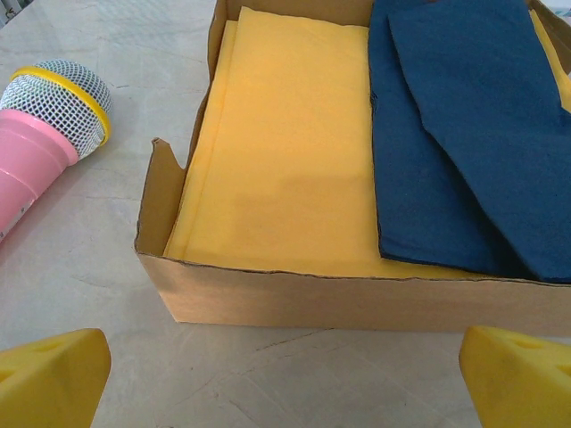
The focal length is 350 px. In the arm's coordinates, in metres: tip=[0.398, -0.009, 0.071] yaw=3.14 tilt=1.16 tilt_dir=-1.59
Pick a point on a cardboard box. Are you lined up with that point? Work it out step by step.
Cardboard box: at (211, 294)
Going straight down, the gripper lands at: (277, 396)
Offset right in the picture: about -0.024 m
Offset up in the picture: about 0.023 m
Picture right, in the arm's axes = (cos(yaw), sin(yaw)) = (cos(3.14), sin(3.14)) = (-1.000, 0.002)
Picture up, in the arm's axes = (-sin(yaw), cos(yaw)) = (-0.002, -1.000)
Move = offset right * picture right + offset up * picture up = -0.024 * (-1.000, 0.002) + 0.023 * (-0.002, -1.000) = (0.024, -0.023) m
Goal = tip + move = (0.398, -0.009) + (0.024, -0.023) = (0.422, -0.032) m
Length of the move = sqrt(0.024^2 + (-0.023)^2) = 0.033 m
Lined up (within 0.02 m)? 0.033 >= 0.02, so no
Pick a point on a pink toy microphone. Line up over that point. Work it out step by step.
Pink toy microphone: at (56, 102)
Going straight down, the gripper lands at: (277, 396)
Offset right in the picture: about -0.110 m
Offset up in the picture: about 0.120 m
Picture right, in the arm's axes = (cos(yaw), sin(yaw)) = (cos(3.14), sin(3.14)) = (-1.000, 0.002)
Picture up, in the arm's axes = (-sin(yaw), cos(yaw)) = (-0.002, -1.000)
Move = offset right * picture right + offset up * picture up = -0.110 * (-1.000, 0.002) + 0.120 * (-0.002, -1.000) = (0.110, -0.120) m
Goal = tip + move = (0.398, -0.009) + (0.110, -0.120) = (0.508, -0.129) m
Length of the move = sqrt(0.110^2 + (-0.120)^2) = 0.163 m
Lined up already (within 0.02 m)? 0.163 >= 0.02, so no
